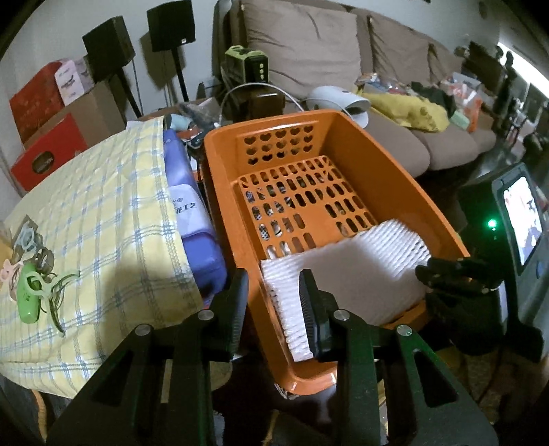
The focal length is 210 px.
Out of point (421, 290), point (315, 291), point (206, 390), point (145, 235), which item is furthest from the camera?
point (421, 290)

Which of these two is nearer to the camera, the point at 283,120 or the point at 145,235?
the point at 145,235

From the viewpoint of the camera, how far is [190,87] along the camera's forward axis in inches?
34.26

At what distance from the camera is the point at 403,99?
1.991 ft

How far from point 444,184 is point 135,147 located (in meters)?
1.538

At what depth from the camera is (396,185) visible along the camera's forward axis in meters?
0.243

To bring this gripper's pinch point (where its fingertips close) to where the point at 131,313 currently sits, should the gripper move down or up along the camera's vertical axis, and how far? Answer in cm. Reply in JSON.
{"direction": "down", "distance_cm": 2.8}

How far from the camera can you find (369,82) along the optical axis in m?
0.687

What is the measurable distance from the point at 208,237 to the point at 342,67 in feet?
2.984

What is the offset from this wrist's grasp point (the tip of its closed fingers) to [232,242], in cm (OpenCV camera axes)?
(-3.6, -1.5, 5.7)

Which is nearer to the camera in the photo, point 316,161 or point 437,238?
point 437,238

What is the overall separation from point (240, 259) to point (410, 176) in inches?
8.90

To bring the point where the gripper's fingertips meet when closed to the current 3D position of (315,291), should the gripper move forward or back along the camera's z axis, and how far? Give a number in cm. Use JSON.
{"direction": "back", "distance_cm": 3.6}

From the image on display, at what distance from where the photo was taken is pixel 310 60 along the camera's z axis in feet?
2.095

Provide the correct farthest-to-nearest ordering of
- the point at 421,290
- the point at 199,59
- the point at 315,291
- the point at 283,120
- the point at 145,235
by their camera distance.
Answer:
the point at 199,59 > the point at 283,120 > the point at 421,290 > the point at 145,235 > the point at 315,291

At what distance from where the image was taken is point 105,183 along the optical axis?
0.207 meters

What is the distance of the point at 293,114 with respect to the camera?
1.047ft

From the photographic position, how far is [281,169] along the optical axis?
0.360 m

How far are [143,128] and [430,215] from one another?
1.402 ft

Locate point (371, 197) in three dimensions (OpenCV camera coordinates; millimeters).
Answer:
(149, -35, 296)

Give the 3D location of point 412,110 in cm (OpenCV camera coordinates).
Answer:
(54.0, -42.7, 60.6)

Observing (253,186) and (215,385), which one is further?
(253,186)

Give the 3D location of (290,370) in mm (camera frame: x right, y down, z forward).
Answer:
(12, 103, 120)

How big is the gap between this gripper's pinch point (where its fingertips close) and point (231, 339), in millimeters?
65

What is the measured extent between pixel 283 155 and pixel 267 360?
315mm

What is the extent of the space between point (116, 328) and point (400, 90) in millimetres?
1031

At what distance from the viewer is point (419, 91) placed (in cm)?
74.8
